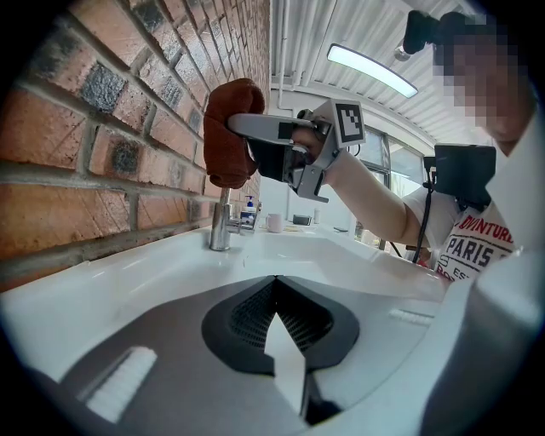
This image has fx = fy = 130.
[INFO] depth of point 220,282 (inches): 6.5
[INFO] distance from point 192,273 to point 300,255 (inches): 18.1
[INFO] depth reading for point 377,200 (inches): 7.6
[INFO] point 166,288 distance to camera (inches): 4.6
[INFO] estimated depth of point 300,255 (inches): 21.6
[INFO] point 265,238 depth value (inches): 20.1
